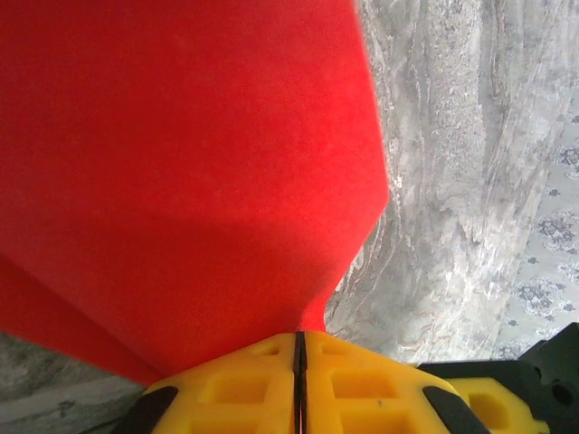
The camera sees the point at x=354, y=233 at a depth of 11 cm.
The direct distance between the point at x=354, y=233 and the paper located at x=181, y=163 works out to 6 cm.
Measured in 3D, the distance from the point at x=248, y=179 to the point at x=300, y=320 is 4 cm.
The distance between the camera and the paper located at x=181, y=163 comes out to 6 cm.
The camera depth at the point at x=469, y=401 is 12 cm.
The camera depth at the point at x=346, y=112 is 9 cm.
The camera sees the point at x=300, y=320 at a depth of 9 cm.
